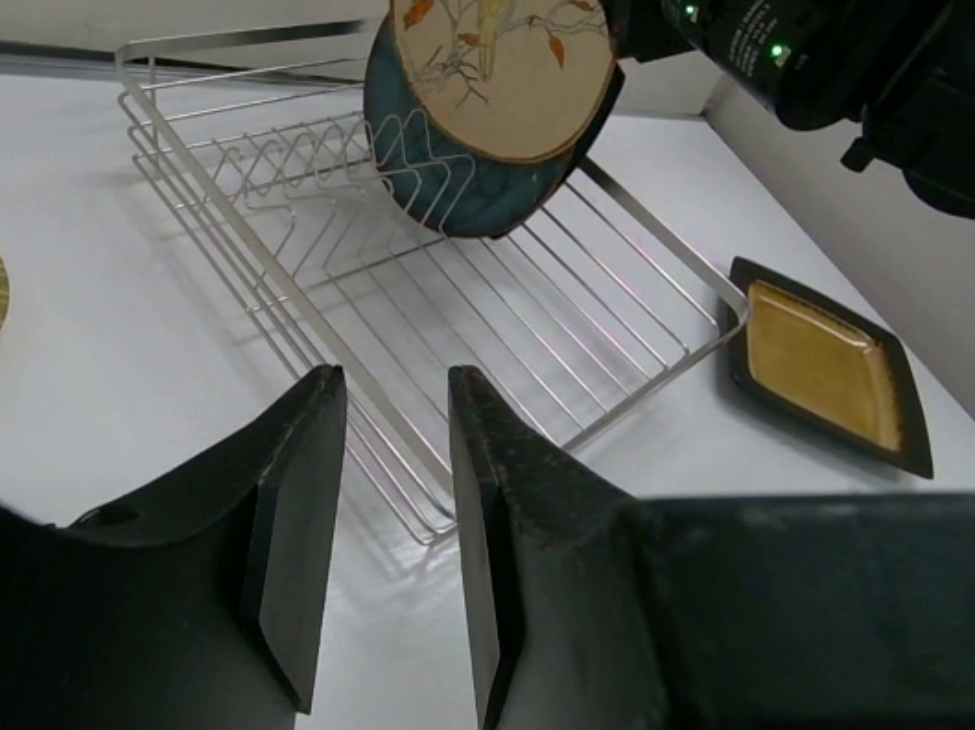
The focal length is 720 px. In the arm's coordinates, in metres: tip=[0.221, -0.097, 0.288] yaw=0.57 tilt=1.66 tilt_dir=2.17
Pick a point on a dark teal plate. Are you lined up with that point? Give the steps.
Dark teal plate: at (463, 194)
Where the gripper would land if it went straight down: (229, 728)
Error right in the image ≈ 0.111 m
Error up in the image ≈ 0.377 m
Image right, in the arm's axes = (cos(yaw), sin(yaw)) = (cos(0.57), sin(0.57)) = (0.842, 0.540)
Image up, in the arm's axes = (-sin(yaw), cos(yaw)) = (-0.540, 0.842)
Move = error right × image right + error up × image up = 0.111 × (0.842, 0.540) + 0.377 × (-0.540, 0.842) = (-0.110, 0.377) m
Target = tip + move = (0.221, -0.097) + (-0.110, 0.377) = (0.111, 0.280) m
Length of the move = √((-0.110)² + 0.377²) = 0.393 m
Lined up (within 0.02 m)? 0.393 ≥ 0.02, so no
